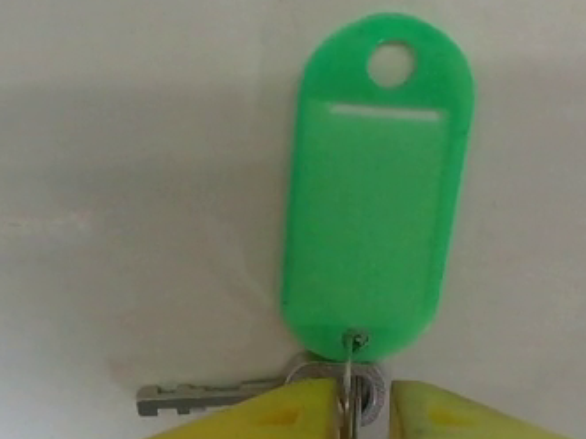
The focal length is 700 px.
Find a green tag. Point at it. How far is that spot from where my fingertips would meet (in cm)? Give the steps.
Where the fingertips would meet: at (367, 413), depth: about 9.4 cm
Green tag: at (379, 147), depth: about 8.9 cm
Forward = object depth - fingertip depth = 8.9 - 9.4 = -0.5 cm
Right of the fingertips: about 0.1 cm
Down from the fingertips: about -3.6 cm
Total distance = sqrt(forward^2 + right^2 + down^2) = sqrt((-0.5)^2 + 0.1^2 + (-3.6)^2) = 3.6 cm
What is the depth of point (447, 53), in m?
0.086
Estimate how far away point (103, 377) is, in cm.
9.8
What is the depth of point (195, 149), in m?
0.087
